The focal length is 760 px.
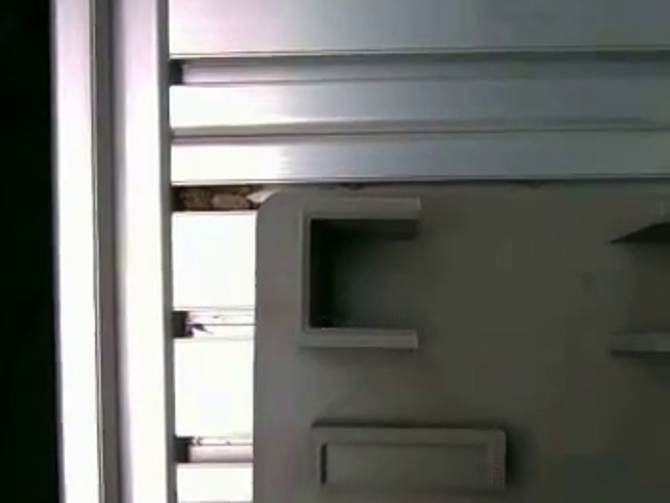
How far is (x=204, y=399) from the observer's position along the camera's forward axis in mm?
237

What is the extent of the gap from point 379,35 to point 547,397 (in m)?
0.124

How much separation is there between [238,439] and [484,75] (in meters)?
0.138

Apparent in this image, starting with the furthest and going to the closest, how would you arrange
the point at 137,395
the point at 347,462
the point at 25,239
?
the point at 25,239 > the point at 137,395 > the point at 347,462

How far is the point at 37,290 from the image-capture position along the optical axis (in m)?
1.072

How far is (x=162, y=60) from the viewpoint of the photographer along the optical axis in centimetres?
24.9

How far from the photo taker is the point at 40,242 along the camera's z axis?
3.539 ft

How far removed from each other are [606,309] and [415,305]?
5.8cm

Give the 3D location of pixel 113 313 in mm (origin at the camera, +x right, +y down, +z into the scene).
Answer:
(-71, 20, 242)

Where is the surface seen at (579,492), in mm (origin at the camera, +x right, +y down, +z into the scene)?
(75, 73, 221)

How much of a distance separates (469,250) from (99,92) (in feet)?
0.417

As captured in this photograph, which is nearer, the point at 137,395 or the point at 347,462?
the point at 347,462

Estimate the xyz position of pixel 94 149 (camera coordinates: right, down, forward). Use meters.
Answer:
(-0.076, -0.032, 0.246)

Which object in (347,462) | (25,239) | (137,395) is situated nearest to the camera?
(347,462)

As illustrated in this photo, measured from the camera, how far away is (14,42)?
1112mm

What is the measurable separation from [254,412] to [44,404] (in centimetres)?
92.6

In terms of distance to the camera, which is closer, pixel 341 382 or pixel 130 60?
pixel 341 382

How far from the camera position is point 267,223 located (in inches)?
9.28

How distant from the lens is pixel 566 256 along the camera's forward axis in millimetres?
229

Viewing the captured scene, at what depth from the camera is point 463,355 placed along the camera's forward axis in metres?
0.227

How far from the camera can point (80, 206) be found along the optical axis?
0.800 feet

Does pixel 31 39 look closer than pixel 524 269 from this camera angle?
No
